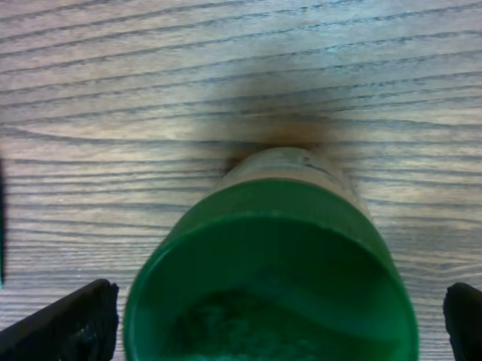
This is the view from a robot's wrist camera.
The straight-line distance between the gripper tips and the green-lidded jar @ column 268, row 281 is 33mm.
